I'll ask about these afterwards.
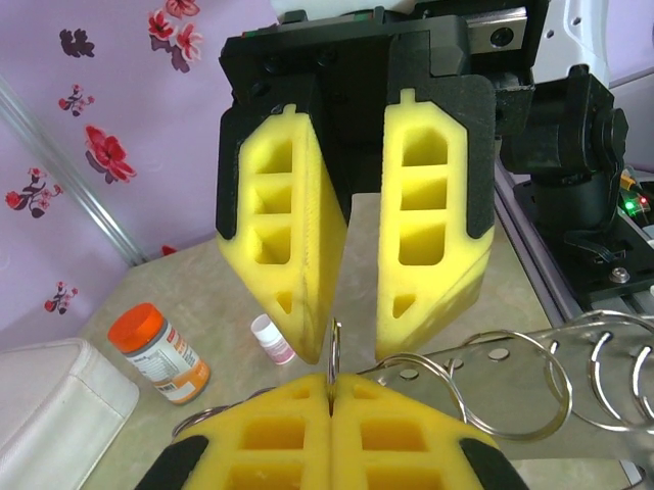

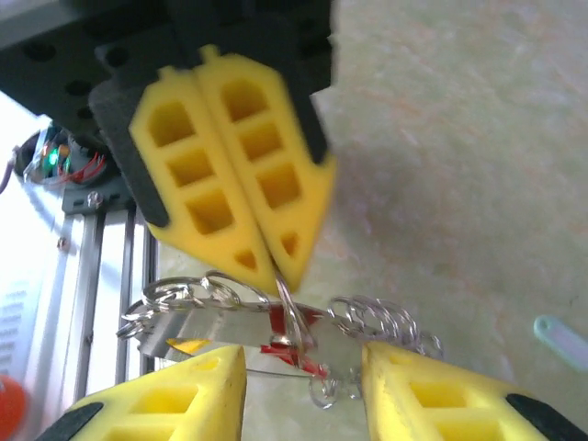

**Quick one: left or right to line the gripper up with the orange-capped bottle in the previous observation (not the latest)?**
left

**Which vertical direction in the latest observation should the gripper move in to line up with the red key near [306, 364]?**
down

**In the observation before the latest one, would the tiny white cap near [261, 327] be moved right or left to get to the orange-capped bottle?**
left

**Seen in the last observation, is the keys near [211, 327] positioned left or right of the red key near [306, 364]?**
left

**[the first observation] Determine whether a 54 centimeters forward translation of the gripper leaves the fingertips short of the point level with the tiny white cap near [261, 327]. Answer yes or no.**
no

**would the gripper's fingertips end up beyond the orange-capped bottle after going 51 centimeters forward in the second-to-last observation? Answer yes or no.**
yes

